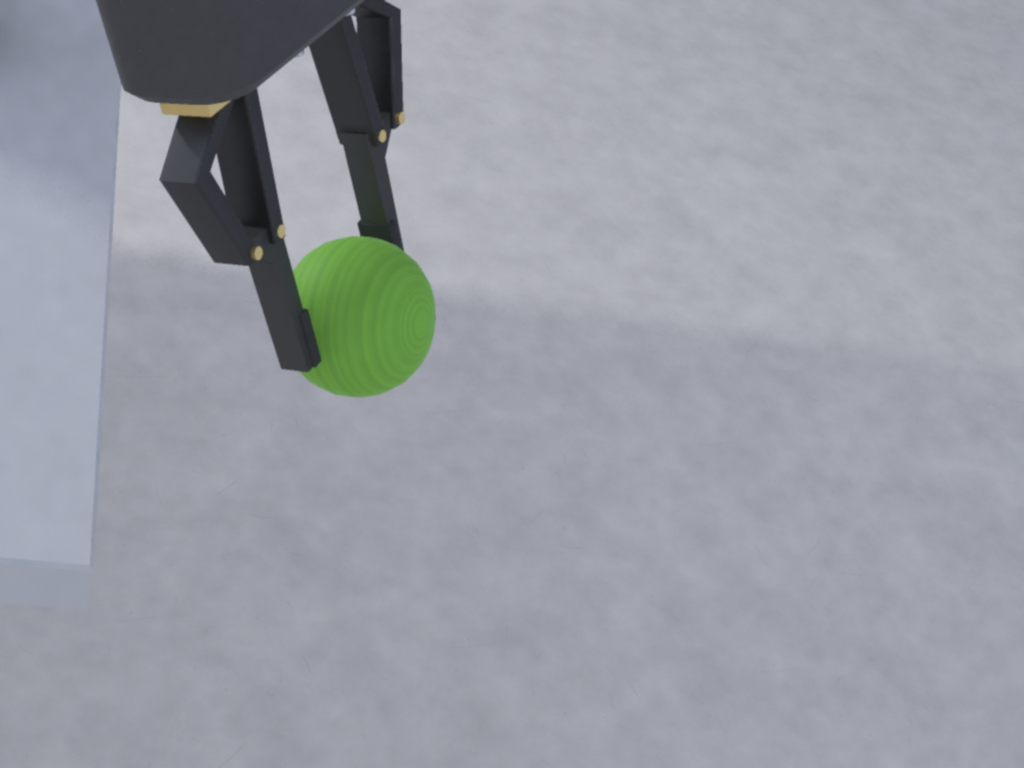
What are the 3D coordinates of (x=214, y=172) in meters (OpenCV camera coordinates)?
(-0.343, -0.244, 2.099)

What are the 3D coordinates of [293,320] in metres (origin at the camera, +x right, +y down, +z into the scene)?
(-0.077, -0.022, 0.641)

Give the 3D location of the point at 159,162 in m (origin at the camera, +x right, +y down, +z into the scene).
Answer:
(-0.403, -0.253, 2.084)

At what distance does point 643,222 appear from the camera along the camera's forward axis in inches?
89.20

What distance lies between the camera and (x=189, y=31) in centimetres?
55.6

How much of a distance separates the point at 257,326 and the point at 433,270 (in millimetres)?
245

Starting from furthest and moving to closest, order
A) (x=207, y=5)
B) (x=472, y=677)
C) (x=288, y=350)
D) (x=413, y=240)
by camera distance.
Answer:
(x=413, y=240), (x=472, y=677), (x=288, y=350), (x=207, y=5)

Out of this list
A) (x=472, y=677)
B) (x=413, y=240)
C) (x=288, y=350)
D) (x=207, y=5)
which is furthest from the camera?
(x=413, y=240)

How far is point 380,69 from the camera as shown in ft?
2.231

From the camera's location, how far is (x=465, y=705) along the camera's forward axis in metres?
1.637

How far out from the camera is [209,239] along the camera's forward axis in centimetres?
60.6

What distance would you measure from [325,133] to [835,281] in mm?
661

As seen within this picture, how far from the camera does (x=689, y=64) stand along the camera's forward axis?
258.2 centimetres

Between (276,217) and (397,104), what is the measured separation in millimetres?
88

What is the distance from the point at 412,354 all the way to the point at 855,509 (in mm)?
1384

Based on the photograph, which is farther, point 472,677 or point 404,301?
point 472,677

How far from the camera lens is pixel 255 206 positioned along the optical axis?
617 mm

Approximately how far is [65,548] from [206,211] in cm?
25.4

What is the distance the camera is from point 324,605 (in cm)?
167.6

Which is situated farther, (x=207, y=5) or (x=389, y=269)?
(x=389, y=269)

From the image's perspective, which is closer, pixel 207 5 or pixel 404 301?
pixel 207 5

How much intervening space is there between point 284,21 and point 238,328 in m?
1.355

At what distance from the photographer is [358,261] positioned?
65.8 cm
